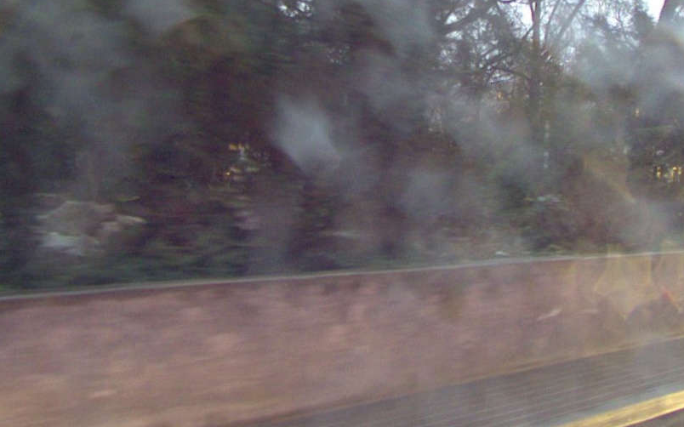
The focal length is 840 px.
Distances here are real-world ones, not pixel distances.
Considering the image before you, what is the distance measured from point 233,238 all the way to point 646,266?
12.3 feet

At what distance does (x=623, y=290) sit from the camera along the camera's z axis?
7.32 meters

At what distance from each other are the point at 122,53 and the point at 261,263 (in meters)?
1.89

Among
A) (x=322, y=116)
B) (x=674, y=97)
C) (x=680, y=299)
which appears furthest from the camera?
(x=674, y=97)

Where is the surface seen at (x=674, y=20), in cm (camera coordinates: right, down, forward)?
(690, -387, 1743)

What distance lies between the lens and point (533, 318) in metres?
6.53

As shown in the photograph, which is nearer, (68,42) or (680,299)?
(68,42)

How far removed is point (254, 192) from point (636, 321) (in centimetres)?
362

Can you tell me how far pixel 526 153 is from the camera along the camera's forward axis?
13.5 metres

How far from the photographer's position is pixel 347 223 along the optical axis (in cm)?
705

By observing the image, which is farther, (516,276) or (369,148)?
(369,148)

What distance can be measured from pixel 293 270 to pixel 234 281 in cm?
62

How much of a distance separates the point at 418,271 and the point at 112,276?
277 centimetres

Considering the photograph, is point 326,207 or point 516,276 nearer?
point 516,276

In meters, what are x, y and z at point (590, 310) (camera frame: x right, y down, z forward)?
(2.07, 0.77, 7.05)

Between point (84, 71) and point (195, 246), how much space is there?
4.67 feet

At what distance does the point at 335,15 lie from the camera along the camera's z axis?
667 cm

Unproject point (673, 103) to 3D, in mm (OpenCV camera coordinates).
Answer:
(6783, -2182, 17209)

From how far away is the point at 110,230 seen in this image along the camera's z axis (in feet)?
20.8

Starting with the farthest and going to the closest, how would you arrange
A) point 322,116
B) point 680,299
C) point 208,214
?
1. point 680,299
2. point 322,116
3. point 208,214

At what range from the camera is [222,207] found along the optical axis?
254 inches

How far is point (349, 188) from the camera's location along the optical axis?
22.9 feet

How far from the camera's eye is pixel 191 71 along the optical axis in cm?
668
